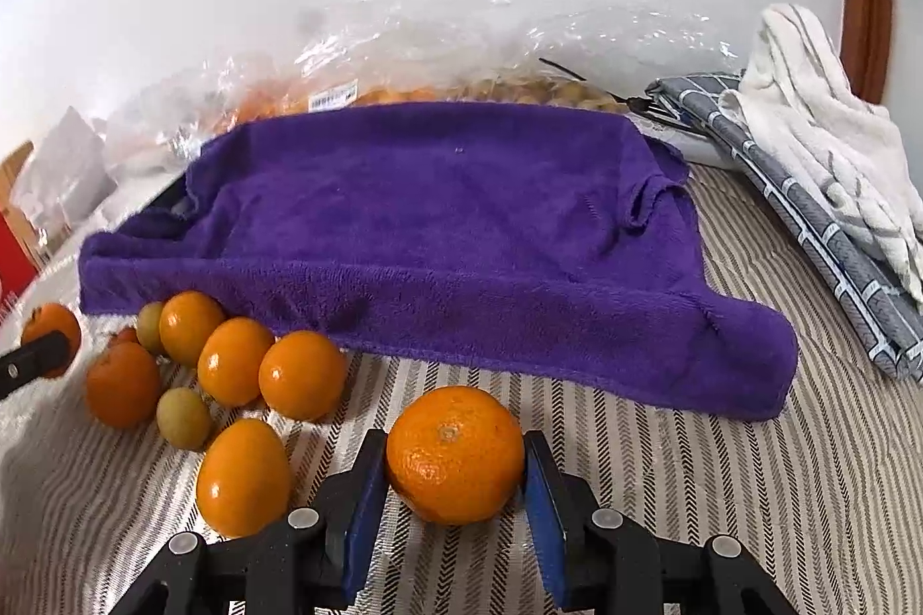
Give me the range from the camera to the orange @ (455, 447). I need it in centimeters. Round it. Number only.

10

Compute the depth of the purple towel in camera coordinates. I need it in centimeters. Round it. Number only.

20

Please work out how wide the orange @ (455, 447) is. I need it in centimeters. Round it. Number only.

4

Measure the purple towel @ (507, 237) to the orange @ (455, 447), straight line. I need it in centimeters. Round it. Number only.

13

